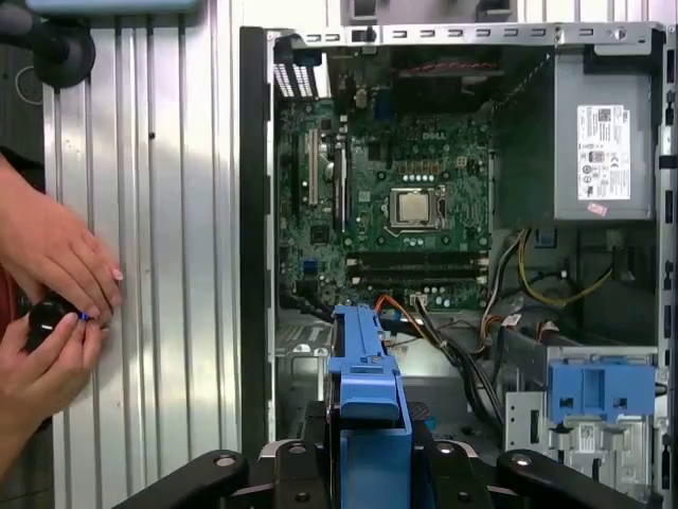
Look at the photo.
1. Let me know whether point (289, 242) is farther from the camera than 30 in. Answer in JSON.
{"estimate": false}
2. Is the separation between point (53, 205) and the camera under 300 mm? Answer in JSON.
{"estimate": false}
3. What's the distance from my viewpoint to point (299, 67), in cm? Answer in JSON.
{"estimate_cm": 40.3}
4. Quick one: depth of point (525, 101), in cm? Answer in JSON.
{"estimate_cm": 40.3}
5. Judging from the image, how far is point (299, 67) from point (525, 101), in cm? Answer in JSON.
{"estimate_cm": 22.2}
